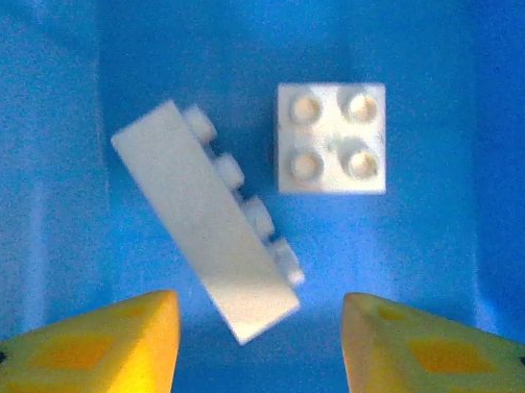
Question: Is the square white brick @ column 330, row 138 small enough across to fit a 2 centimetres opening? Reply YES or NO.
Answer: NO

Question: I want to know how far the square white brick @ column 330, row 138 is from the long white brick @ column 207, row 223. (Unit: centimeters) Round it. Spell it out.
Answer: four centimetres

